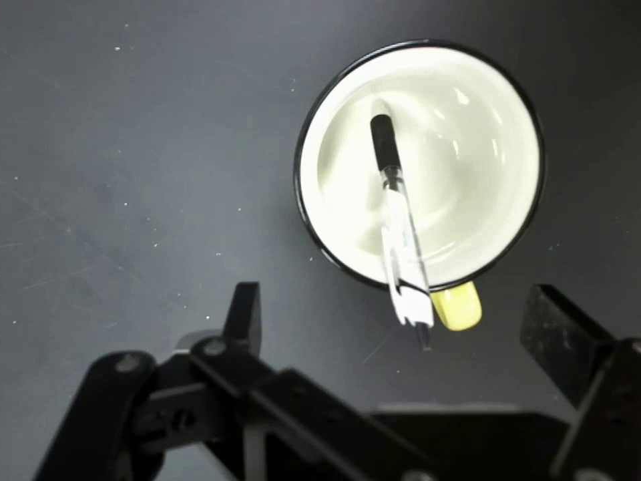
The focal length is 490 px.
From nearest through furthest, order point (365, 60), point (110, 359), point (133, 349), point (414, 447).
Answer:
point (414, 447), point (110, 359), point (365, 60), point (133, 349)

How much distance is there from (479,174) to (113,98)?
20.0 centimetres

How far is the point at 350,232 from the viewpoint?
203 mm

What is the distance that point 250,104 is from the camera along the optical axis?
0.270 metres

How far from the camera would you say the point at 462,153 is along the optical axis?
20.6 cm

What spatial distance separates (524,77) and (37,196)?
280mm

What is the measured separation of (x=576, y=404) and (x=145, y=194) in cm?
23.5

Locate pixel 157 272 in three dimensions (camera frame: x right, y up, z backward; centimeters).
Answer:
(-9.7, -1.9, -28.8)

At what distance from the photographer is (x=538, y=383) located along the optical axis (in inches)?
11.74

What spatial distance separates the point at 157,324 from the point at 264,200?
101mm

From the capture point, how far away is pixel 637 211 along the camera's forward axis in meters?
0.278

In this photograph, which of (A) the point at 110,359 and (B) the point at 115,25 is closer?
(A) the point at 110,359

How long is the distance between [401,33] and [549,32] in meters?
0.077

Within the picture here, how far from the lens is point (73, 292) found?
291 millimetres

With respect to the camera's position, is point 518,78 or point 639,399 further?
point 518,78

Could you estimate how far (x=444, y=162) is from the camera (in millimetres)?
213

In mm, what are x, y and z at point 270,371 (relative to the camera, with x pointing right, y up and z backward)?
(-10, -27, -99)

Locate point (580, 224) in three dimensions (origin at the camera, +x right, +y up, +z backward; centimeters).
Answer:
(14.5, 0.9, -28.0)

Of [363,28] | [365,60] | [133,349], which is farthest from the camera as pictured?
[133,349]

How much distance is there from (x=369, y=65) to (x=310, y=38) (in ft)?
0.308

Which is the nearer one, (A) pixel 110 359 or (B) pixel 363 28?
(A) pixel 110 359

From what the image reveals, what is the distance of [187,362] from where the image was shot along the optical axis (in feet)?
0.370

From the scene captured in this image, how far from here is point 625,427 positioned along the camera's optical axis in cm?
8.4
